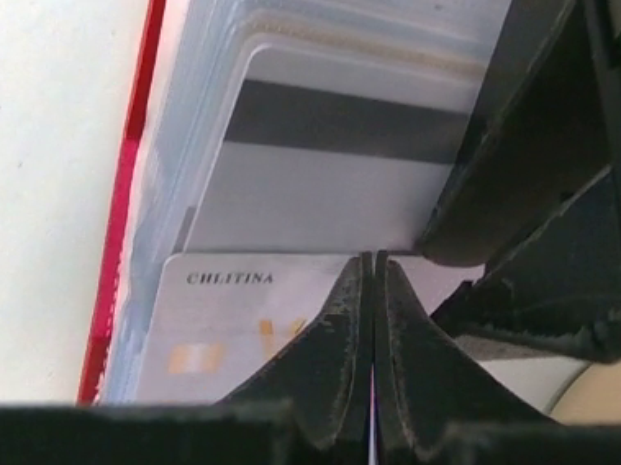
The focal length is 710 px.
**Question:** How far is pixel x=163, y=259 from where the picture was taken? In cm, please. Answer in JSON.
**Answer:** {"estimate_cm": 13.6}

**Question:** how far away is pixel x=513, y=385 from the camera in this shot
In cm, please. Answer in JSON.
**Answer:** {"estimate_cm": 22.4}

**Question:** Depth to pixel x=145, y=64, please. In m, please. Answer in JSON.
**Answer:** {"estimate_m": 0.133}

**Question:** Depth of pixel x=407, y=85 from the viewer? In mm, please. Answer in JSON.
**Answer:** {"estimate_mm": 130}

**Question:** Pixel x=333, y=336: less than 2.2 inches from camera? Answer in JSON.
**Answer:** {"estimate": false}

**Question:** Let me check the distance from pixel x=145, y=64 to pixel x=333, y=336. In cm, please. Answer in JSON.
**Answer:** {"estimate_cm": 6.6}

